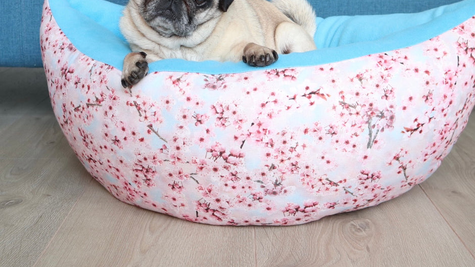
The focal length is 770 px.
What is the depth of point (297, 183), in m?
1.043
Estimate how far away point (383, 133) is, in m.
1.047
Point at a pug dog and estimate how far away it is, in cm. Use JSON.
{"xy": [204, 13], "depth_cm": 124.4}
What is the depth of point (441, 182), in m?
1.205
